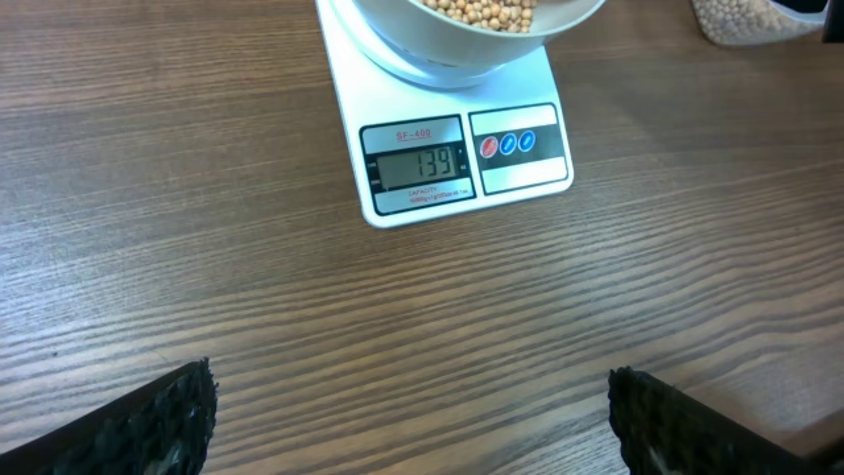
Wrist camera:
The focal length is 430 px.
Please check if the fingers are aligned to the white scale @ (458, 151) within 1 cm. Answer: No
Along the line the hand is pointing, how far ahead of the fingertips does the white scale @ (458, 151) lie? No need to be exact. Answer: Around 20 cm forward.
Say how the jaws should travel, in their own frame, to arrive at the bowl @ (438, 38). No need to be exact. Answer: Shift 1 cm right, 7 cm up and 16 cm forward.
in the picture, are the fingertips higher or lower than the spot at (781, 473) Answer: In the picture, the fingertips appear higher than the spot at (781, 473).
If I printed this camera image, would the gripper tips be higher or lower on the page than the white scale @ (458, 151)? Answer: In the camera image, the gripper tips appear lower than the white scale @ (458, 151).
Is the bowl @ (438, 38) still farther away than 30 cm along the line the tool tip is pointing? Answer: No
